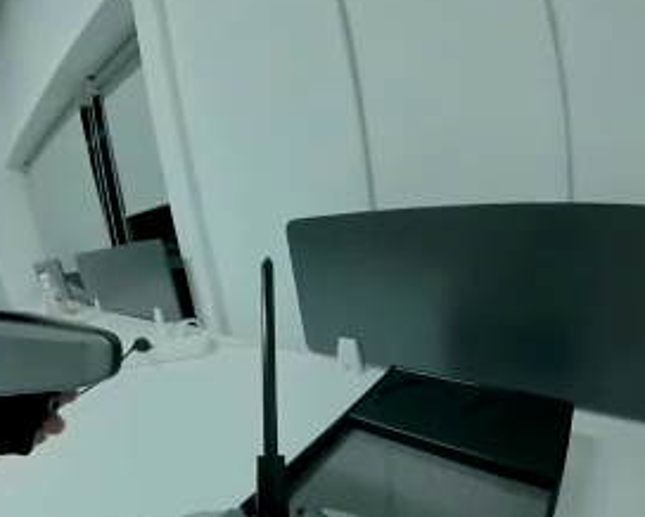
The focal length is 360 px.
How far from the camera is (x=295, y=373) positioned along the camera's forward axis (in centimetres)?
58.6

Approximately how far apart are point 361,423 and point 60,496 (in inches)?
15.43

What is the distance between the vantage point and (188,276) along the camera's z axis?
36.98 inches

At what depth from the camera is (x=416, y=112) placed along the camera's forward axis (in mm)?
553

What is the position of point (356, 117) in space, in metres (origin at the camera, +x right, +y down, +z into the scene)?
(0.060, -0.238, 0.607)

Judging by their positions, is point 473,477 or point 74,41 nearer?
point 473,477

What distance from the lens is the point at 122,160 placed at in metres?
1.408

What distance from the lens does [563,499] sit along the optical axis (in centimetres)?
26.6

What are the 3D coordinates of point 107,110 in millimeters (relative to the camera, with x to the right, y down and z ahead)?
(-903, -686, 1388)

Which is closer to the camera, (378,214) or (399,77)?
(378,214)

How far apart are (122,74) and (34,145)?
3.955ft

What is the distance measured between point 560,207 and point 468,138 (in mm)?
205

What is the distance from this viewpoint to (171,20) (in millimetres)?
796

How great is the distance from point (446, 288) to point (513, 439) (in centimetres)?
21.8

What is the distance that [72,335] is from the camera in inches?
5.28

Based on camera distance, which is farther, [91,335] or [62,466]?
[62,466]

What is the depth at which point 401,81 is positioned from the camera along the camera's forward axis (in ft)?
1.812

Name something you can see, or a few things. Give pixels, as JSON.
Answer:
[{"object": "thin black shaft", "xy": [269, 378]}]
